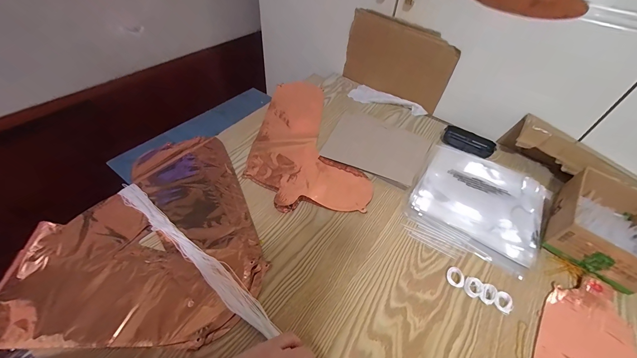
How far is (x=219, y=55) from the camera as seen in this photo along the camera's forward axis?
953 millimetres

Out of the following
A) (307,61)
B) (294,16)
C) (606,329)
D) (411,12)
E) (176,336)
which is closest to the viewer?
(176,336)

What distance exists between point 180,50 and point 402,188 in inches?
41.71

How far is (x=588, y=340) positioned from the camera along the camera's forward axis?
36.2 centimetres

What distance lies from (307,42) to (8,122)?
1.029m

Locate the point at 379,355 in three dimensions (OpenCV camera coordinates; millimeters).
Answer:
(76, 220, 333)

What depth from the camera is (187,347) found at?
1.060ft

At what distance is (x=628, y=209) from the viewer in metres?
0.485

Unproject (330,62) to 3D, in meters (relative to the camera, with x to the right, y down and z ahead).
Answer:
(0.058, -0.586, 1.344)

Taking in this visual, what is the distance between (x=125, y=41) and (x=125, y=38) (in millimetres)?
14

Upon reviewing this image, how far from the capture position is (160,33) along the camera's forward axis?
3.060 ft

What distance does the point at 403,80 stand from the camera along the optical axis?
69.2 centimetres

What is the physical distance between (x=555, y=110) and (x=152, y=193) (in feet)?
2.817

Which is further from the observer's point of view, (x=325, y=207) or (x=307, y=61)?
(x=307, y=61)

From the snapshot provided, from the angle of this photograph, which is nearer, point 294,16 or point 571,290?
point 571,290

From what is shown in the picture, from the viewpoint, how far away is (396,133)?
62.8 centimetres

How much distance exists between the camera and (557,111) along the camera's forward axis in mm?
604

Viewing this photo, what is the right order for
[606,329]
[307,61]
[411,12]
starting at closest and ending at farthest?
[606,329]
[411,12]
[307,61]

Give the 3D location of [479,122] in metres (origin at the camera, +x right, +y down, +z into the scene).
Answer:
(0.424, -0.148, 0.705)

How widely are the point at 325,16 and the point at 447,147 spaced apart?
3.041ft

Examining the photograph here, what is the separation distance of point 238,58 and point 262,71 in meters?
0.109

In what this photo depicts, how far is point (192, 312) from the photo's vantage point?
1.142 feet

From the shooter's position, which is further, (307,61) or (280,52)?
(307,61)
